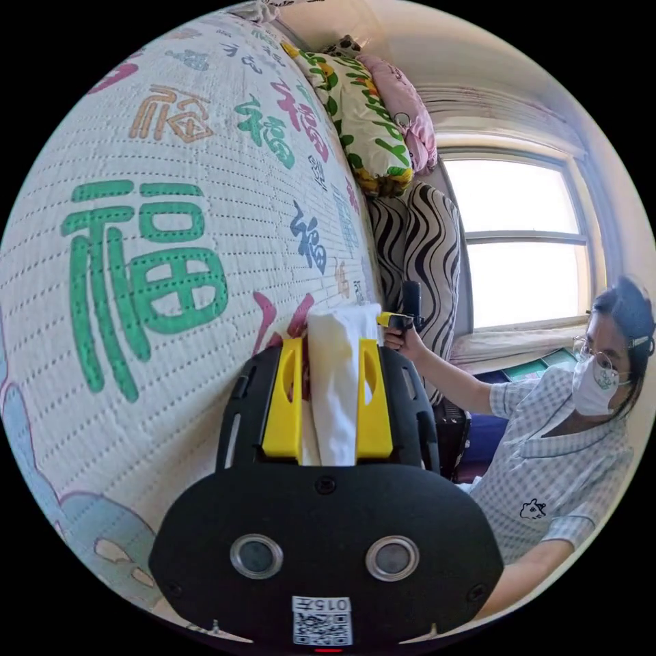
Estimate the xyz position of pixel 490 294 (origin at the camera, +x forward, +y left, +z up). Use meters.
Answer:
(1.100, -1.168, 0.299)

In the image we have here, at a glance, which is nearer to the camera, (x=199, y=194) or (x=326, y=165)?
(x=199, y=194)

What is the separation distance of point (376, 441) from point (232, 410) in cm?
6.1

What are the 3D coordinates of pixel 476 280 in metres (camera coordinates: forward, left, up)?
(1.118, -1.052, 0.393)

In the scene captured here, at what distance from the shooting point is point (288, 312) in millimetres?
154

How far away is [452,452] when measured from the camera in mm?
690

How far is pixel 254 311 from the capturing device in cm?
12.0

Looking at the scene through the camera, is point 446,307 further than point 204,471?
Yes

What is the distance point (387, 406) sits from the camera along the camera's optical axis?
0.248ft

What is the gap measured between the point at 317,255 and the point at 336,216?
0.147 metres

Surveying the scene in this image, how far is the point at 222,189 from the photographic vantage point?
0.092 m

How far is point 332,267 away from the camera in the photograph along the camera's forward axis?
0.253 metres

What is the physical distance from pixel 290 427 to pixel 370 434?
3.1cm

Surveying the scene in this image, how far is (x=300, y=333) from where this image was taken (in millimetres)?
169

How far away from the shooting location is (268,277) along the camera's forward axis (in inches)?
5.28

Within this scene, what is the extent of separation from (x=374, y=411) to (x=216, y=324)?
91 mm

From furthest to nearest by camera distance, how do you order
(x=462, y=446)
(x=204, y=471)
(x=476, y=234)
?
(x=476, y=234) → (x=462, y=446) → (x=204, y=471)

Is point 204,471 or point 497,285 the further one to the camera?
point 497,285

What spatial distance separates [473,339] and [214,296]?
1.317 metres

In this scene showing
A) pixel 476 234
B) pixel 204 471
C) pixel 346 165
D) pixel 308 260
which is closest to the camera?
pixel 204 471

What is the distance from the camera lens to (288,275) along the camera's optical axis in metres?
0.157

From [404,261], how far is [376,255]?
0.156m

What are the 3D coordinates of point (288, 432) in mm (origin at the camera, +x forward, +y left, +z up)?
(67, 17, -37)
